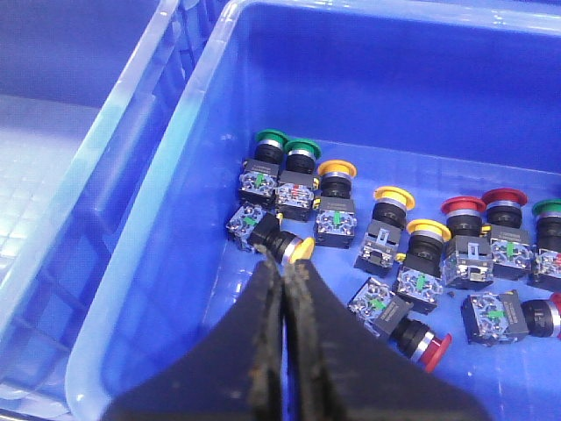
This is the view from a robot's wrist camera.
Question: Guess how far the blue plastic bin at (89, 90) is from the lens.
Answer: 0.47 m

